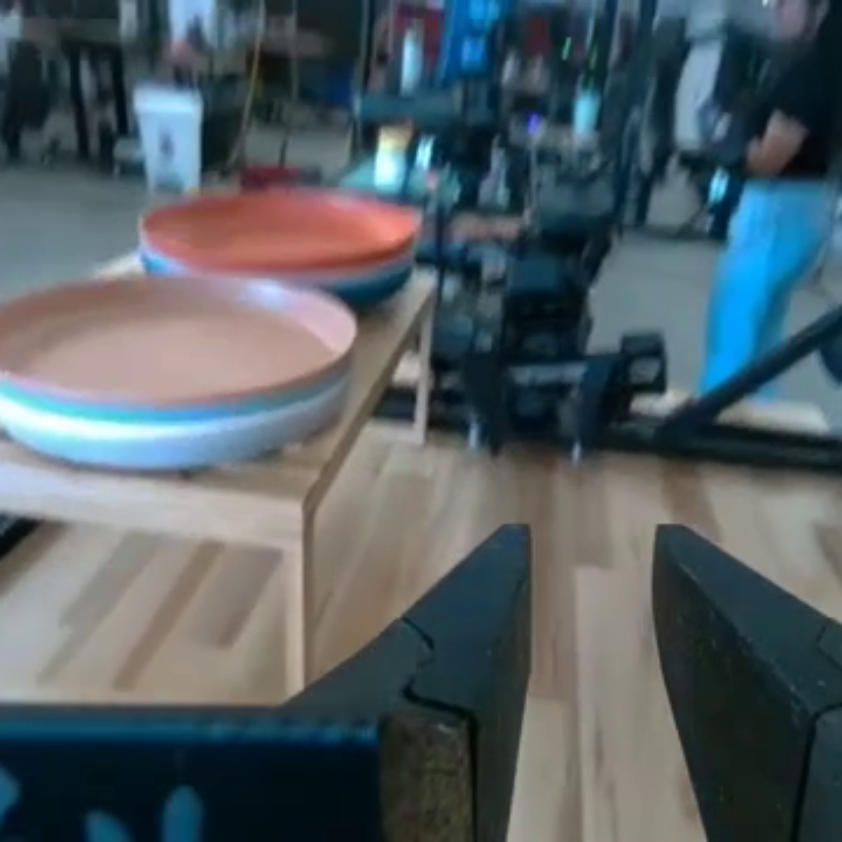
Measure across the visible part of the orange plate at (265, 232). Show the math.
Physical size ≈ 19.6 cm
Opposite edges: (141, 231), (417, 231)
Apparent size = 417 - 141 = 276 px
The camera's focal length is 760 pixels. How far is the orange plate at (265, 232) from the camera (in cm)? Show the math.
Distance = focal length · physical size / apparent size = 760 · 19.6 / 276 = 54.0 cm
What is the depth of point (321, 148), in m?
4.19
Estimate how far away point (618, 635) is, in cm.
53.9
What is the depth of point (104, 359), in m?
0.40
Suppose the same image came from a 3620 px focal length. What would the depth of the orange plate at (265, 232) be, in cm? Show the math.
Distance = focal length · physical size / apparent size = 3620 · 19.6 / 276 = 257.1 cm
